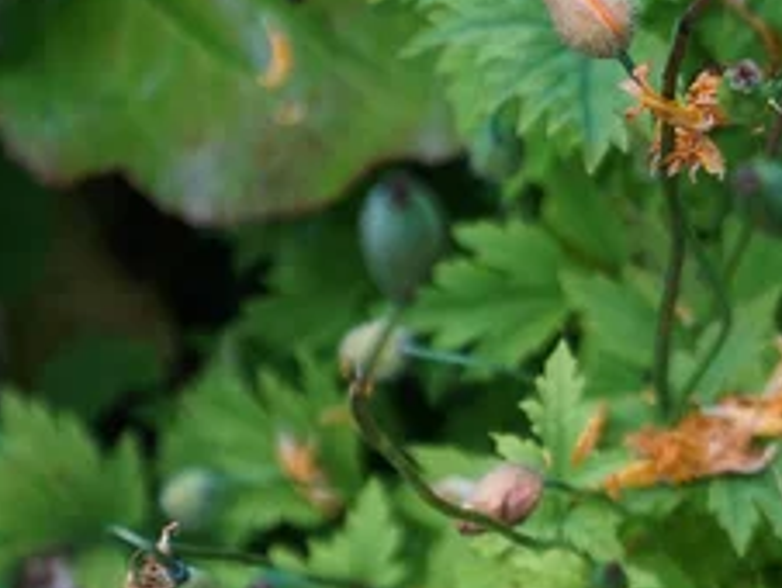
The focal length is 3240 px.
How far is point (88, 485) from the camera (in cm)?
51.5
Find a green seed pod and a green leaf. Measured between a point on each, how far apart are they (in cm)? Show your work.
Green seed pod: pixel (403, 233), depth ≈ 40.4 cm
Green leaf: pixel (12, 503), depth ≈ 51.3 cm
Offset in the image plane ≈ 7.2 cm
Depth offset = 51.3 - 40.4 = 10.9 cm
Distance = √(offset in the image plane² + depth offset²) = √(7.2² + 10.9²) = 13.1 cm
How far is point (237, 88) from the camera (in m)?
0.536
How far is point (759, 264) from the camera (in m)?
0.433
